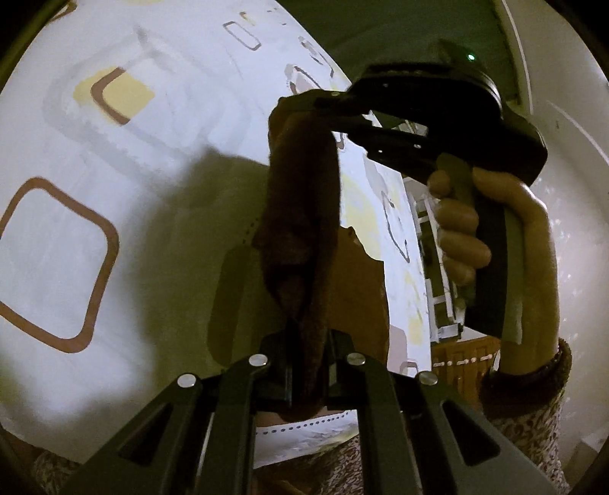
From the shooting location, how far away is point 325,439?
22.1 centimetres

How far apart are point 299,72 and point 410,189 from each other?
6.474ft

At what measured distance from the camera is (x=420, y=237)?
1.871m

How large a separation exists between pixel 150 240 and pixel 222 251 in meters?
0.064

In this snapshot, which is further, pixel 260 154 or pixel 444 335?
pixel 444 335

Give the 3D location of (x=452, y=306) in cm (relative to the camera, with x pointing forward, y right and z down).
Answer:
(147.5, 109.5, 37.1)

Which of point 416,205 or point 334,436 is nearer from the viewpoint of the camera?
point 334,436

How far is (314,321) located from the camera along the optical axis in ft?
0.313

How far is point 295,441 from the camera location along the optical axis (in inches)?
7.37

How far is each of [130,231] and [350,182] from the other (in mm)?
462

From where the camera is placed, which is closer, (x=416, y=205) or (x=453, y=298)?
(x=453, y=298)

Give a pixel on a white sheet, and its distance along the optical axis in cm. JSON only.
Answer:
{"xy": [114, 190], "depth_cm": 11.8}

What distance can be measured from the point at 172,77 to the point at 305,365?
299 millimetres

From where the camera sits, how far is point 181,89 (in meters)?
0.179

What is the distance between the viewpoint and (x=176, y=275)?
0.491ft

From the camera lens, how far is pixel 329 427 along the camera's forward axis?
0.233 metres

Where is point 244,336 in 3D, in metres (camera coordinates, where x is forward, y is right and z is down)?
(0.184, -0.052, 0.067)

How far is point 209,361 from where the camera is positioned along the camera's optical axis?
150 mm

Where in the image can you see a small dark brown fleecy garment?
[300, 213]
